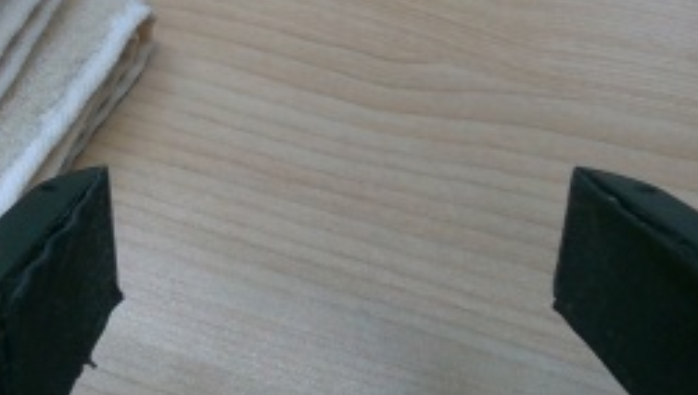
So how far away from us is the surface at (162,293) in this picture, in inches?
approximately 5.3 in
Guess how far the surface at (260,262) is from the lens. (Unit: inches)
approximately 5.6 in
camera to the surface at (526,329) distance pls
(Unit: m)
approximately 0.140 m
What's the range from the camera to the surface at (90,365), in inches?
approximately 5.0 in
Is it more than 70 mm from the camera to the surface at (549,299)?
yep
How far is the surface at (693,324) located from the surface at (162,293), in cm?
approximately 10.3 cm
